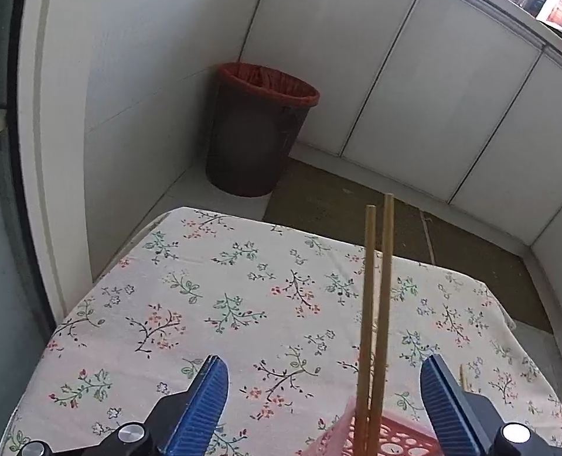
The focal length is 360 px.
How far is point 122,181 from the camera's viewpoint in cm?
61.4

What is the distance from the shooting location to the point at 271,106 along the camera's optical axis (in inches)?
30.94

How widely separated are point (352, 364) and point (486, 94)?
37.21 inches

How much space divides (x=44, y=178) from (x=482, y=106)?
1.086 meters

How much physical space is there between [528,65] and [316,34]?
626 millimetres

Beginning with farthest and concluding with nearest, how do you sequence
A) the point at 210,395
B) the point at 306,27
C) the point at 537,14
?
the point at 537,14 > the point at 306,27 > the point at 210,395

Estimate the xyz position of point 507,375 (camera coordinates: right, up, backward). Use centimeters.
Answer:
(28.7, -18.4, -36.8)

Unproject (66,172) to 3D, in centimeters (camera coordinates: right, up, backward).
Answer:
(-17.1, 4.8, -24.9)

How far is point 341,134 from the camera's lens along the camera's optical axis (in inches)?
42.81

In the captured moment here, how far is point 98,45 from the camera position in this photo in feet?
1.235

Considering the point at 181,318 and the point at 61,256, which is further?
the point at 181,318

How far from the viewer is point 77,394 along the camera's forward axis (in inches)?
8.98

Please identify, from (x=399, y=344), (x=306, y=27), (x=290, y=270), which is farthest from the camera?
(x=306, y=27)

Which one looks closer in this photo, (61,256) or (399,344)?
(61,256)

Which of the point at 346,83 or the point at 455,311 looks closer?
the point at 455,311

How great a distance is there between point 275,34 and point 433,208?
30.40 inches

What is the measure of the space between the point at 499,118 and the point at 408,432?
3.453 feet

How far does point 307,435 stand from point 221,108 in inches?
29.87

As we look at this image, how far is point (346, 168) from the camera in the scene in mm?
1155

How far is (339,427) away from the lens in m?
0.173

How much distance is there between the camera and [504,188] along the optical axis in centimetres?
104.8

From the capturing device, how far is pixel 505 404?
0.329 meters

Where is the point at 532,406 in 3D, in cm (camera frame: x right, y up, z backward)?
(31.5, -22.0, -33.3)
